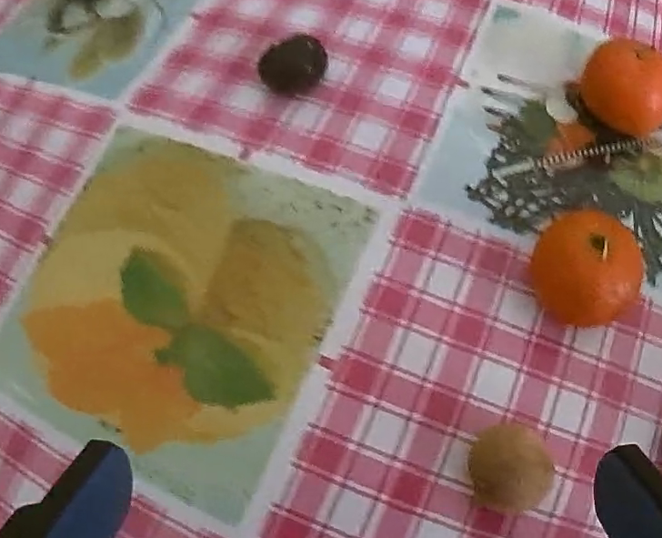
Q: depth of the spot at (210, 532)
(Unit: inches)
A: 6.0in.
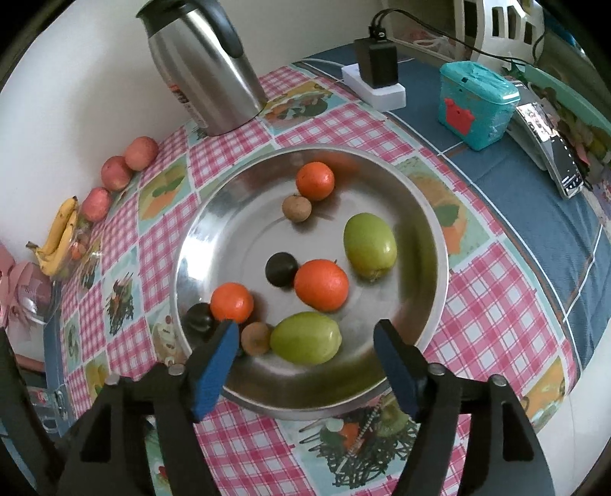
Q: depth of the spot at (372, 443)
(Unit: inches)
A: 5.3in.
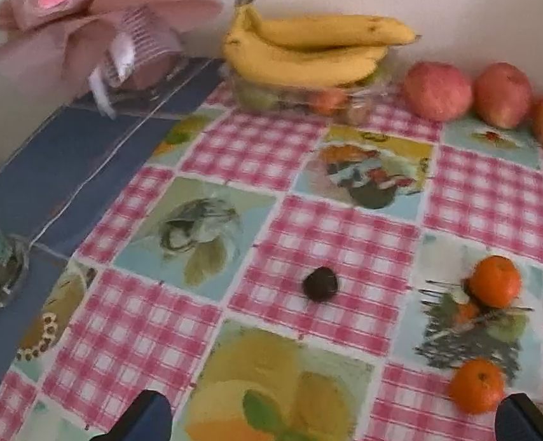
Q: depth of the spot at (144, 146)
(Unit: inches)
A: 17.4in.
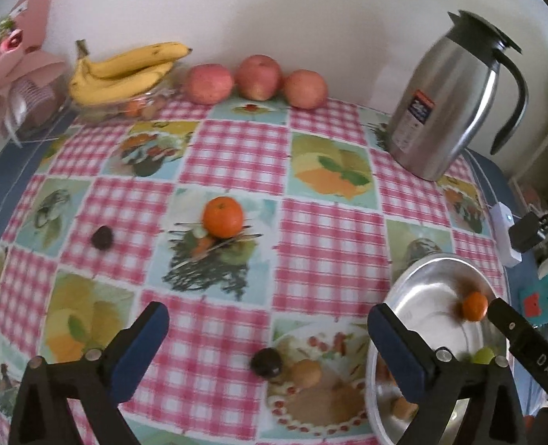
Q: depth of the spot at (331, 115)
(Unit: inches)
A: 14.5in.
